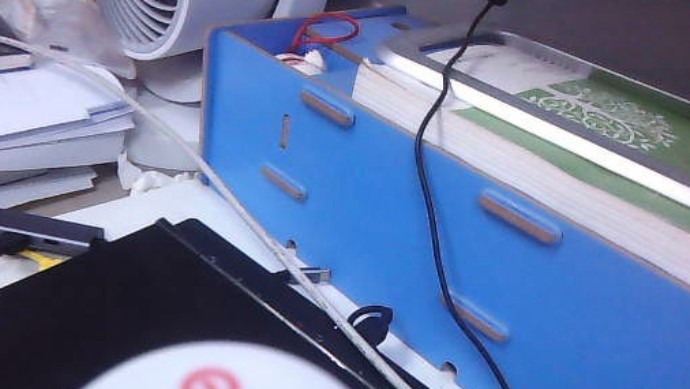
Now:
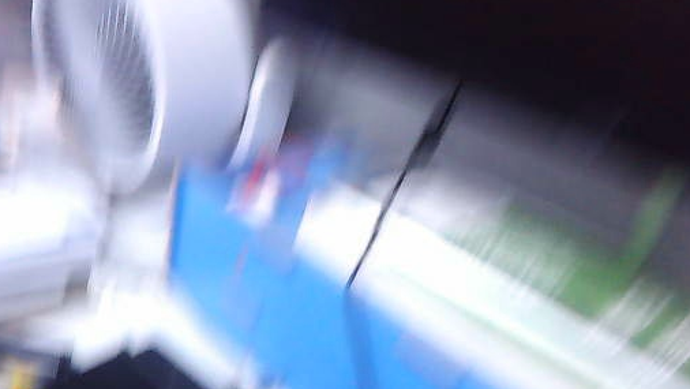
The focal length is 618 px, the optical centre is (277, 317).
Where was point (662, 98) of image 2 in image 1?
out of view
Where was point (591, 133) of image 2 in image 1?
out of view
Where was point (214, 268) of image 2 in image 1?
[256, 140]
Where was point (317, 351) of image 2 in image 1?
[375, 226]
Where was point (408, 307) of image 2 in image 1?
[489, 164]
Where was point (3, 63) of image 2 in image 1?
out of view
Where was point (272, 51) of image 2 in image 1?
out of view
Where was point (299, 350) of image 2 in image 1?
[354, 226]
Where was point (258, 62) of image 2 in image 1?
out of view
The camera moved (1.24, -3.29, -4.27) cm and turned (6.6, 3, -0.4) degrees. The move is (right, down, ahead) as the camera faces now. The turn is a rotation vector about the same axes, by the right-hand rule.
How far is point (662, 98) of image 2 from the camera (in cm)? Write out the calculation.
In image 1: out of view, so can't triangulate
Estimated depth ≈ 31.8 cm
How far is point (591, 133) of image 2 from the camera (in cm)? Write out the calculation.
In image 1: out of view, so can't triangulate
Estimated depth ≈ 34.8 cm
